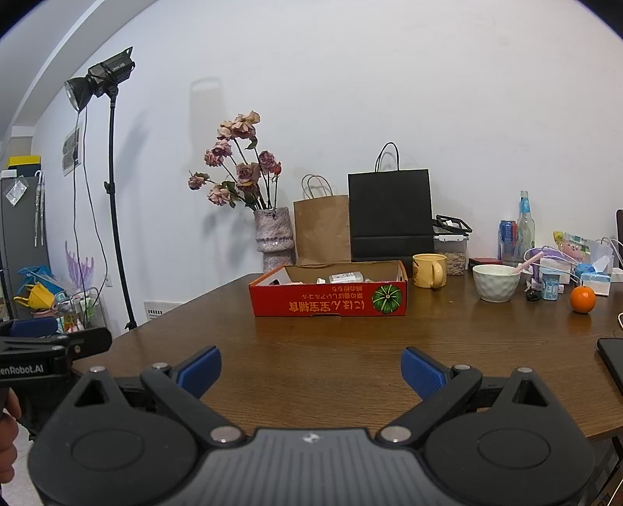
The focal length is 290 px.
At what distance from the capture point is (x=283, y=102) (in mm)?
946

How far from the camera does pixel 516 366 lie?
0.314 meters

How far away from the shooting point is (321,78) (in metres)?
0.878

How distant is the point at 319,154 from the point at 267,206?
0.262m

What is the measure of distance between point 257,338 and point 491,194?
33.36 inches

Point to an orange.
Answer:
(582, 299)

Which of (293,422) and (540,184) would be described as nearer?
(293,422)

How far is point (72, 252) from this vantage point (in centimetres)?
167.4

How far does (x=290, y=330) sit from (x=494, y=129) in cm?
90.9

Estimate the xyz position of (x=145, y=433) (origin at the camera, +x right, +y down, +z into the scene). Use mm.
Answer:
(-37, 33, 49)

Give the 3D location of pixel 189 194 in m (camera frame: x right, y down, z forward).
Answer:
(-0.548, -0.391, 1.176)

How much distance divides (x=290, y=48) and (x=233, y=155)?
20.12 inches

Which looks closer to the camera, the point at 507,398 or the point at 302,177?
the point at 507,398

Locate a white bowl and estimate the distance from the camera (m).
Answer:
[495,281], 0.526 m

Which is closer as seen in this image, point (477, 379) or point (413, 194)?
point (477, 379)

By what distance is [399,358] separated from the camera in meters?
0.392

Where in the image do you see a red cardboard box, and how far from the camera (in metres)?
(329, 303), 0.576 metres

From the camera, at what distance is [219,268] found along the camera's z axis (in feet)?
3.991

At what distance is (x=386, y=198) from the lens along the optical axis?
822mm

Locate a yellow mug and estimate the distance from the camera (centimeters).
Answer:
(428, 270), 70.1 centimeters

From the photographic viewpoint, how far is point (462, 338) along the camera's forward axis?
0.423m
